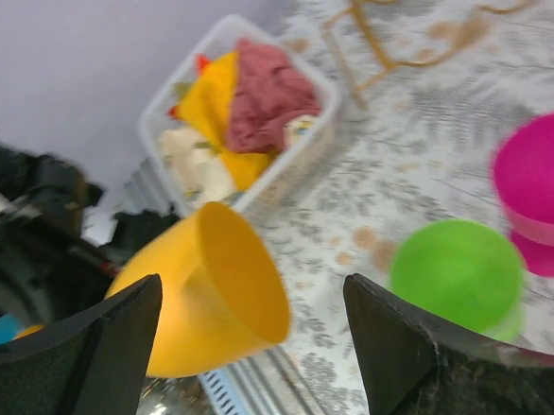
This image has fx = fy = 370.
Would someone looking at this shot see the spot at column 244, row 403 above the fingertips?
No.
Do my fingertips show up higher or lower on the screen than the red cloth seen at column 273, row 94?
Lower.
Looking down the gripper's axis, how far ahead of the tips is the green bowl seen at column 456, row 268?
About 99 mm.
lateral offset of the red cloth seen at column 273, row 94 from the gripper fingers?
Right: 24 mm.
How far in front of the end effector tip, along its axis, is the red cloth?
About 373 mm.
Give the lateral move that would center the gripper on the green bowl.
Right: 175 mm.
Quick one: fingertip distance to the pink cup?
About 256 mm.
